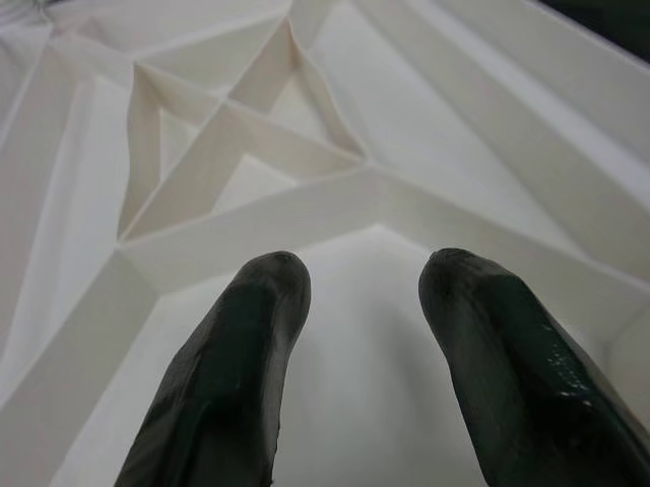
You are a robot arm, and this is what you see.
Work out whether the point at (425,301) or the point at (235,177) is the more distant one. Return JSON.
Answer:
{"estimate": "point at (235,177)"}
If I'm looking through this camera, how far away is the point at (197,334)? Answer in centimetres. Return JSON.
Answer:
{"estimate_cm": 6.8}
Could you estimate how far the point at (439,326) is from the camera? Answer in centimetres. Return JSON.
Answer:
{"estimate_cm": 9.1}
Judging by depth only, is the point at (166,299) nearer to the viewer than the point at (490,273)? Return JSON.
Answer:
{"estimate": false}
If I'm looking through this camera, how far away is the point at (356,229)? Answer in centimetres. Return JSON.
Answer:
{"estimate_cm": 15.7}
